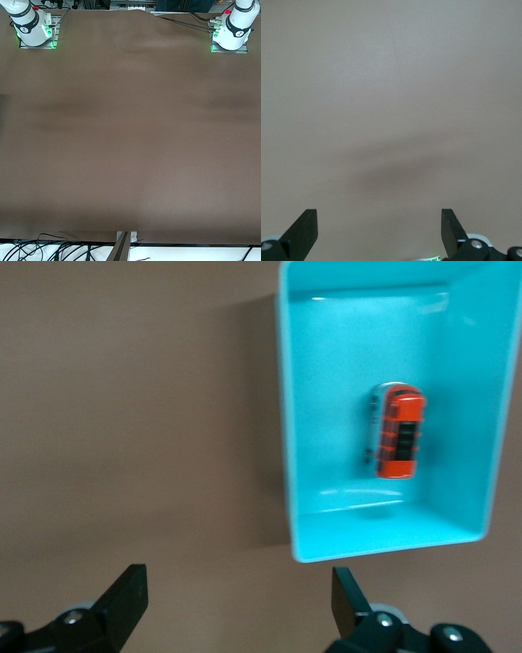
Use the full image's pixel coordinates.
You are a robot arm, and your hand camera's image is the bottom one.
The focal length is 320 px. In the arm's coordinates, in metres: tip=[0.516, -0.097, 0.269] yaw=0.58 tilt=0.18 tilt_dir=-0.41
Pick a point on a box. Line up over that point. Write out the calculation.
Box: at (342, 384)
Spot straight below the gripper: (232, 449)
Offset right in the image: about 0.147 m
Offset up in the image: about 0.083 m
Image right, in the arm's axes = (cos(yaw), sin(yaw)) = (cos(0.58), sin(0.58)) = (0.836, 0.548)
Image up, in the arm's axes = (-sin(yaw), cos(yaw)) = (-0.548, 0.836)
Move = offset right * image right + offset up * image up = 0.147 * (0.836, 0.548) + 0.083 * (-0.548, 0.836) = (0.077, 0.150) m
New position = tip + move = (0.516, -0.097) + (0.077, 0.150) = (0.593, 0.053) m
Length of the move = sqrt(0.077^2 + 0.150^2) = 0.169 m
Lined up to begin with (within 0.02 m)? 0.169 >= 0.02, so no
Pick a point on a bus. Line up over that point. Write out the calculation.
Bus: at (398, 431)
Spot straight below the gripper: (232, 449)
Offset right in the image: about 0.200 m
Offset up in the image: about 0.029 m
Image right, in the arm's axes = (cos(yaw), sin(yaw)) = (cos(0.58), sin(0.58)) = (0.836, 0.548)
Image up, in the arm's axes = (-sin(yaw), cos(yaw)) = (-0.548, 0.836)
Move = offset right * image right + offset up * image up = 0.200 * (0.836, 0.548) + 0.029 * (-0.548, 0.836) = (0.151, 0.134) m
New position = tip + move = (0.516, -0.097) + (0.151, 0.134) = (0.667, 0.037) m
Length of the move = sqrt(0.151^2 + 0.134^2) = 0.202 m
Lined up to begin with (within 0.02 m)? 0.202 >= 0.02, so no
